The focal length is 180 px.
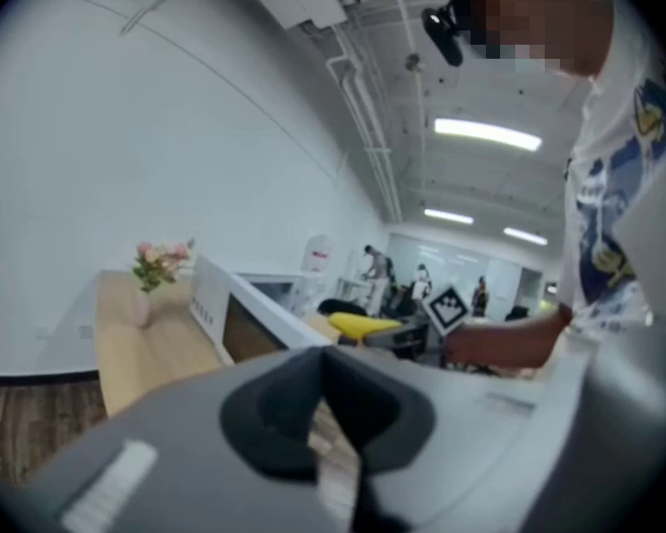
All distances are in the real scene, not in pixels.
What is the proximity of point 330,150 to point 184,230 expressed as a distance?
1952mm

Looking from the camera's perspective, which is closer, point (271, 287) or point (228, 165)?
point (271, 287)

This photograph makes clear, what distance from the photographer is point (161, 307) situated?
50.4 centimetres

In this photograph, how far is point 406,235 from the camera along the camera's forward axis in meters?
5.12

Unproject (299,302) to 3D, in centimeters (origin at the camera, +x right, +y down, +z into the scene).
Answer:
(-14.3, 15.8, 74.8)

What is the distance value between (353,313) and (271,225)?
105.7 cm

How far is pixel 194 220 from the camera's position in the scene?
36.31 inches

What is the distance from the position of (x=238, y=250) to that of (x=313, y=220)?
3.473 feet

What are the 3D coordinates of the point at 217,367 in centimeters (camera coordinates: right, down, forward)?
(-30.3, 27.5, 38.3)

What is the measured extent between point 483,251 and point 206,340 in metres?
6.11

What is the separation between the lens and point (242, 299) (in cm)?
36.2

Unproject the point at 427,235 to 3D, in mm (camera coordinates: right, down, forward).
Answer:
(2797, -879, 4897)

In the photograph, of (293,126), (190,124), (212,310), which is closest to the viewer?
(212,310)

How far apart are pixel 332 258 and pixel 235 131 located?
2104mm

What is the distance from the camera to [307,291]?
29.46 inches

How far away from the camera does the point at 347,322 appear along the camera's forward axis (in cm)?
34.6

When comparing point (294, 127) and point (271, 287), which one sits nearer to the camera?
point (271, 287)

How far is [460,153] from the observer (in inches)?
103.38

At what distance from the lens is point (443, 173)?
11.274 feet

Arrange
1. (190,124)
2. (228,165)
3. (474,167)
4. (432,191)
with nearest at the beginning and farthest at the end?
1. (190,124)
2. (228,165)
3. (474,167)
4. (432,191)

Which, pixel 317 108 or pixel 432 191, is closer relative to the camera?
pixel 317 108

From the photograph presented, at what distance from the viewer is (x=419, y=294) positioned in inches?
113.66

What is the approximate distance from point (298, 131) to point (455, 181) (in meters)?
3.89
